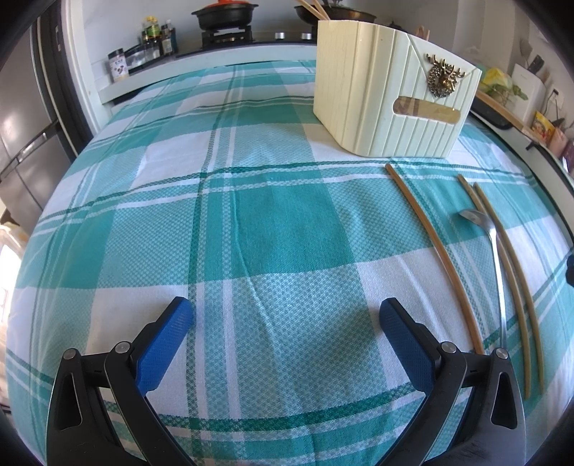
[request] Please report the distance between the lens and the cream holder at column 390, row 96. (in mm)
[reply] About 137 mm from the camera.
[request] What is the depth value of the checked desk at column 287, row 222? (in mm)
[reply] I'd estimate 142 mm.
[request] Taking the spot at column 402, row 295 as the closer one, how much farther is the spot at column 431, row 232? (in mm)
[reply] About 23 mm further away.
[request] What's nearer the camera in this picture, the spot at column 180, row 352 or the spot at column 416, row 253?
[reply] Looks like the spot at column 180, row 352.
